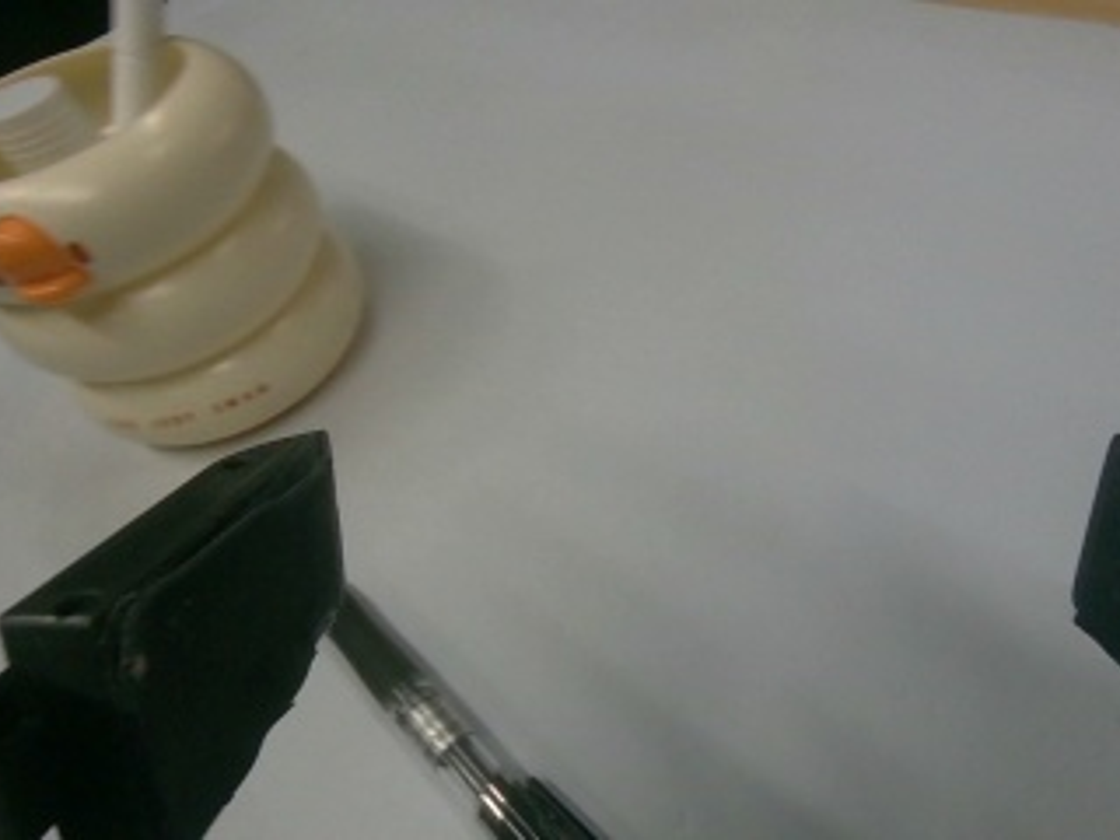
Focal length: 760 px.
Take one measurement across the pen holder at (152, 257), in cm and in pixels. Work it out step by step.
Real size ≈ 12.3 cm
Edges: (24, 70), (226, 434)
Size in the image = √((226 - 24)² + (434 - 70)²) = 416 px
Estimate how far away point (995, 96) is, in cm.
30.4
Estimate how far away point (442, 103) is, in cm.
38.0
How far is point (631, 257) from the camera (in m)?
0.279
